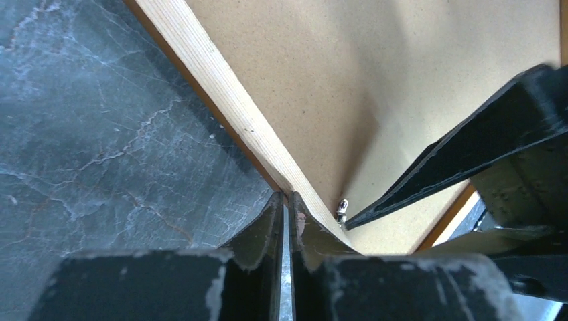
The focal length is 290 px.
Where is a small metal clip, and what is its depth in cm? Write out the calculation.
Position in the image: (343, 209)
Edge pixels: (340, 224), (343, 199)
Apparent span = √((343 - 340)² + (224 - 199)²) = 25 px
Real span ≈ 1.6 cm
Distance from the camera = focal length × real span / apparent span = 290 × 1.6 / 25 = 18.6 cm
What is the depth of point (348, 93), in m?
0.17
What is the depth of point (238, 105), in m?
0.12
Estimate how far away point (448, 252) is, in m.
0.14
